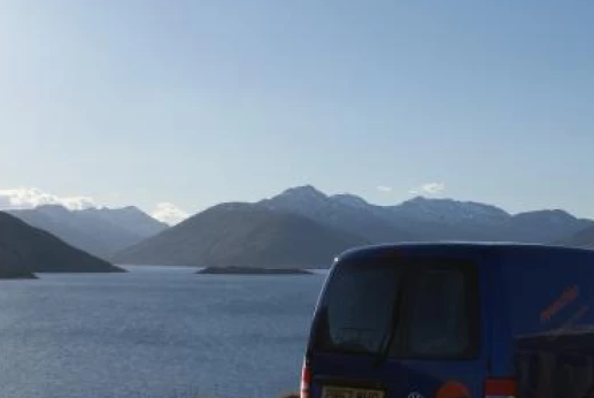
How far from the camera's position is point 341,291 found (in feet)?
27.0

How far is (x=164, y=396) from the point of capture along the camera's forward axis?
3952cm

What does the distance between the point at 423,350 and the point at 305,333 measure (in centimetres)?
6882

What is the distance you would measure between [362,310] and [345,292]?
0.25 metres

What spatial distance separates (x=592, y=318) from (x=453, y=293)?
1390 millimetres

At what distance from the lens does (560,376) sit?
300 inches

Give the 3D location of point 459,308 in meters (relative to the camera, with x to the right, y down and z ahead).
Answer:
(1.19, 0.80, 7.49)

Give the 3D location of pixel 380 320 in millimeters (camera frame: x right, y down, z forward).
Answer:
(645, 930, 7878)

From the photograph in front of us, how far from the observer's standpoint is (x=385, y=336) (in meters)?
7.81

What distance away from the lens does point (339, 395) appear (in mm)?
7968

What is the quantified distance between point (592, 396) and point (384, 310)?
1744 millimetres

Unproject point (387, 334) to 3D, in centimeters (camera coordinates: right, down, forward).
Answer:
(69, 103, 780)

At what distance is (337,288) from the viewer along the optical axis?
8.30 m

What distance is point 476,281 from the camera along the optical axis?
748 cm

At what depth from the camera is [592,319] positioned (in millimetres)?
8172

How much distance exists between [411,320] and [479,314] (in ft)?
1.84

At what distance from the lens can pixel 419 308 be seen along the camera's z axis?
7680mm
